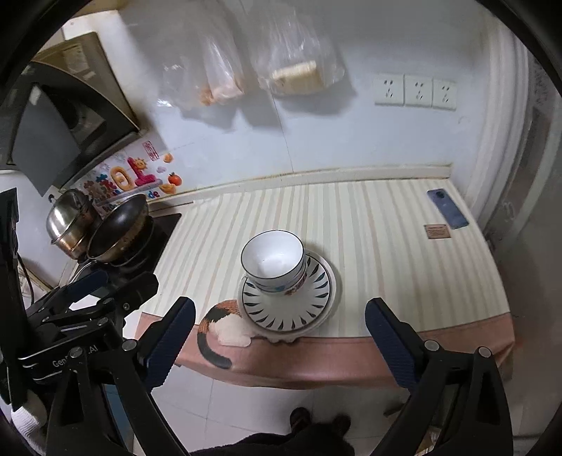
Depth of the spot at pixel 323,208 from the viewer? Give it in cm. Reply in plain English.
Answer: From the lens, the spot at pixel 323,208 is about 57.8 centimetres away.
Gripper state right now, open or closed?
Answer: It's open, with a wide gap between the two black fingers.
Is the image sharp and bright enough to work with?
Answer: Yes, the scene is brightly lit and the counter is mostly in clear focus.
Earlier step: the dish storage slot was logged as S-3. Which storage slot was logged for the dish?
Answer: Slot S-3
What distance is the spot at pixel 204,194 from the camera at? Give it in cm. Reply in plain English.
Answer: The spot at pixel 204,194 sits 74.1 centimetres from the camera.
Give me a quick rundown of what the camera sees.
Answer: It's a wide-angle view of a kitchen counter with a striped cover, where a white bowl sits on a white plate with dark leaf-like marks. A pan and a metal pot are at the left under a dark appliance, and plastic bags hang on the wall by some outlets. Black gripper parts frame the bottom, with someone's dark shoes visible on the tiled floor.
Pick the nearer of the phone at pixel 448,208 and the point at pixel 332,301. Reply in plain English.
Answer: Measured from the camera, the closer of the phone at pixel 448,208 and the point at pixel 332,301 is the point at pixel 332,301.
